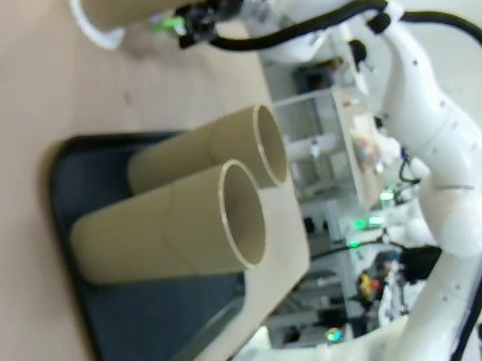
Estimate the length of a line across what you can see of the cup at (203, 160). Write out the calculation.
Actual span ≈ 16.8 cm
Opposite edges: (128, 179), (282, 141)
Span in the image = sqrt((282 - 128)^2 + (179 - 141)^2) = 159 px
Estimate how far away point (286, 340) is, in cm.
294.8
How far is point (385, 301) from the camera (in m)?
2.420
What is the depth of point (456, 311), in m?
0.720
